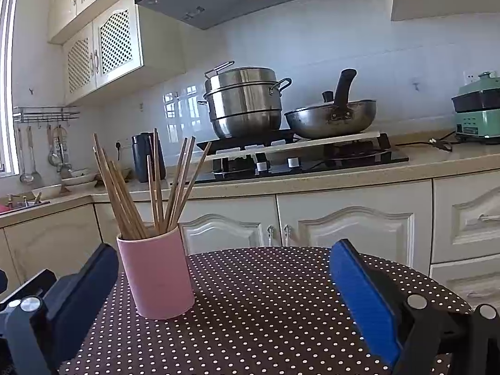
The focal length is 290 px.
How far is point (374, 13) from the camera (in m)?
1.014
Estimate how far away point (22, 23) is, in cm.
134.7
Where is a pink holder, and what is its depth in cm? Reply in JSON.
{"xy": [156, 268], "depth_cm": 31.7}
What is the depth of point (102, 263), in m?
0.094
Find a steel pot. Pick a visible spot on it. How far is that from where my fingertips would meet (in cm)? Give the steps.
Where the fingertips would meet: at (226, 242), depth ≈ 12.9 cm
Steel pot: at (244, 99), depth ≈ 98.2 cm
Ahead = object depth - fingertip depth = 98.2 - 12.9 = 85.3 cm
Right of the fingertips ≈ 6.9 cm
Down from the fingertips ≈ -26.2 cm
Total distance = √(ahead² + right² + down²) = √(85.3² + 6.9² + (-26.2)²) = 89.5 cm
